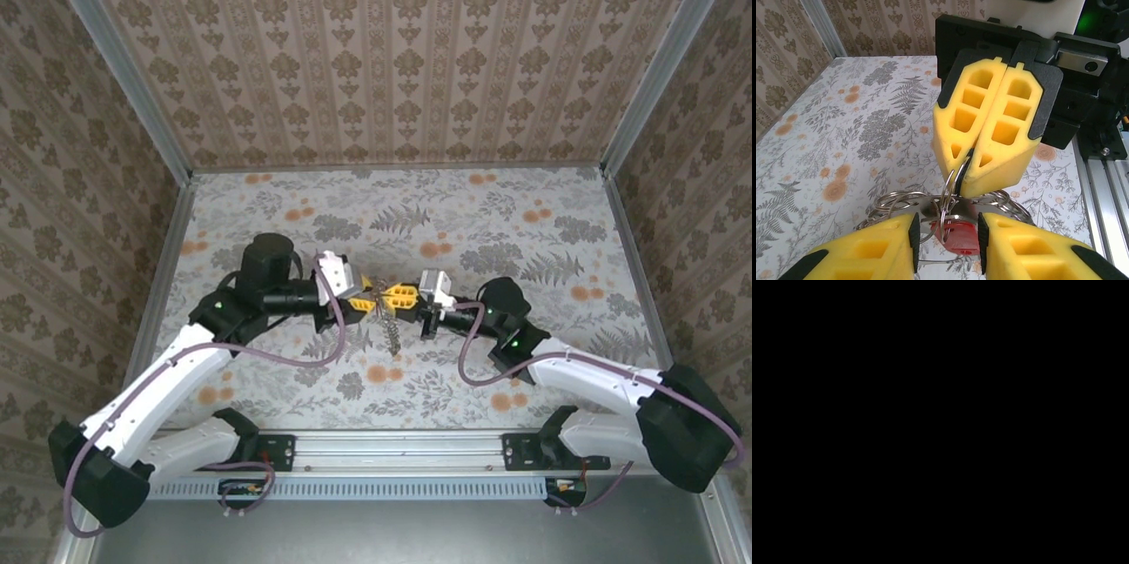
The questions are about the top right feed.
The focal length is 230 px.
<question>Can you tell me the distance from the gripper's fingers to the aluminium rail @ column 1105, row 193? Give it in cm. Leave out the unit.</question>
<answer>37.5</answer>
